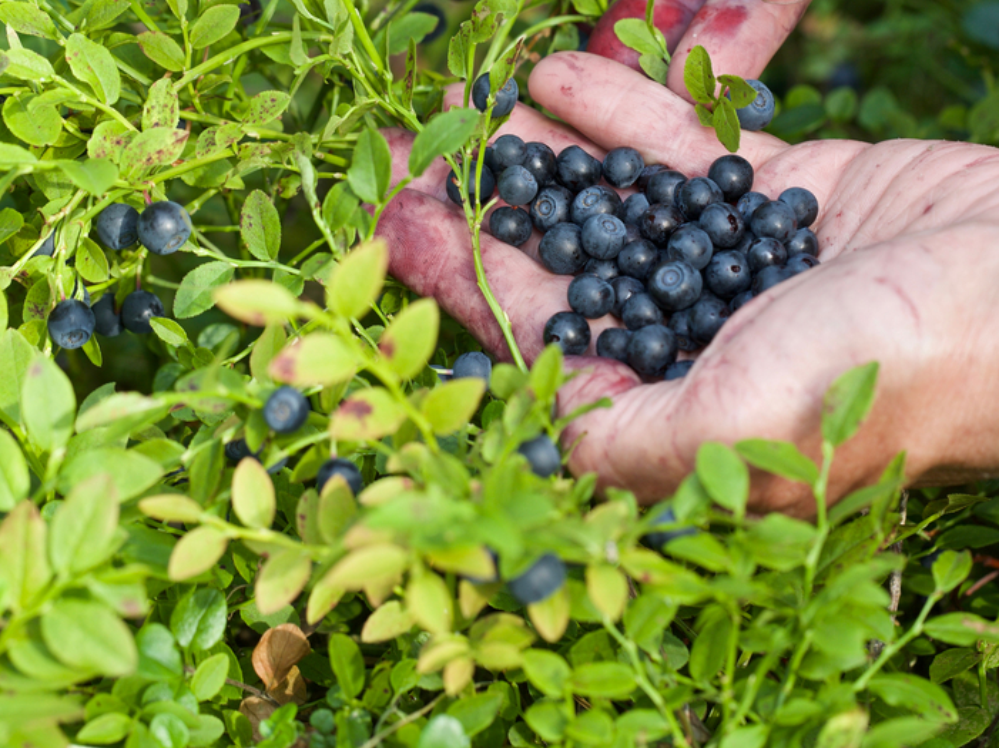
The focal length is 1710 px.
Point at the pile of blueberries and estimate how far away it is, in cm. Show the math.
Position in the image: (644, 244)
Opposite edges: (449, 194), (808, 268)
Apparent size = sqrt((808 - 449)**2 + (268 - 194)**2) = 367 px
Physical size ~ 8.8 cm
Distance from the camera = focal length * physical size / apparent size = 1710 * 8.8 / 367 = 41.0 cm
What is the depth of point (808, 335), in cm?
34.1
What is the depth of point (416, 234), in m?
0.413
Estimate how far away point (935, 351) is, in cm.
34.5
